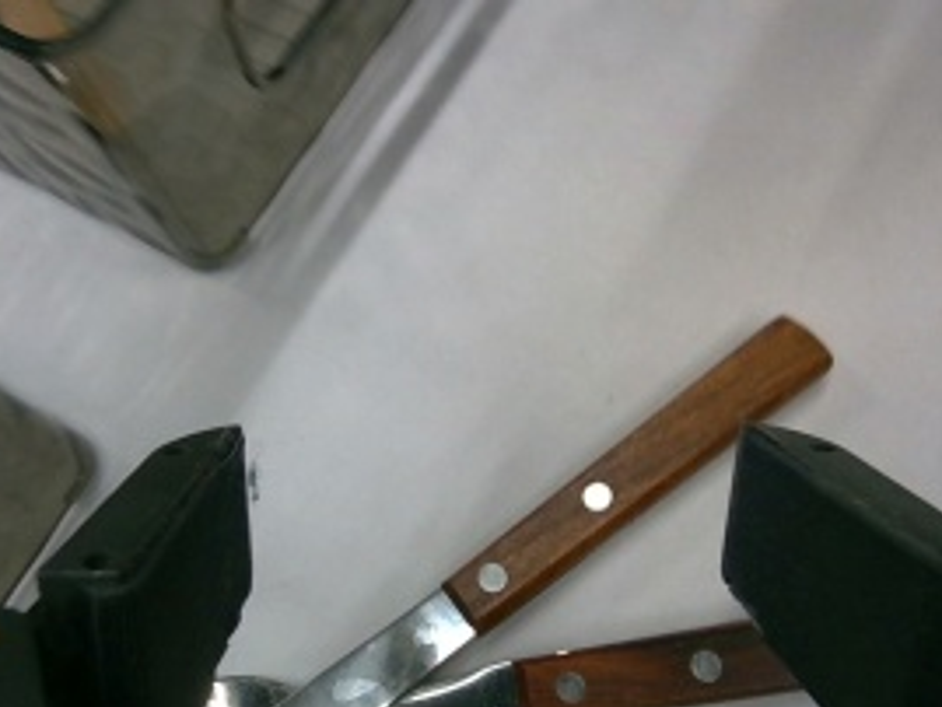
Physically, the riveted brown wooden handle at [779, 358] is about 10 cm in length.
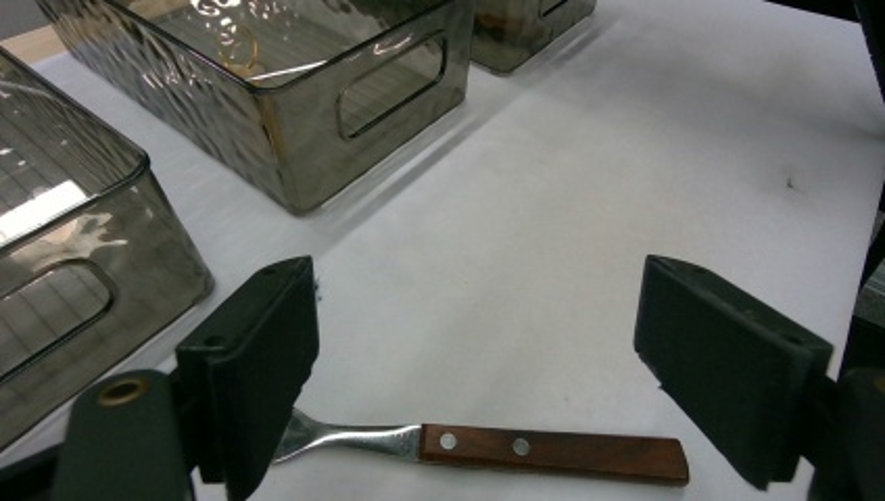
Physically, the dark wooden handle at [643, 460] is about 10 cm in length.
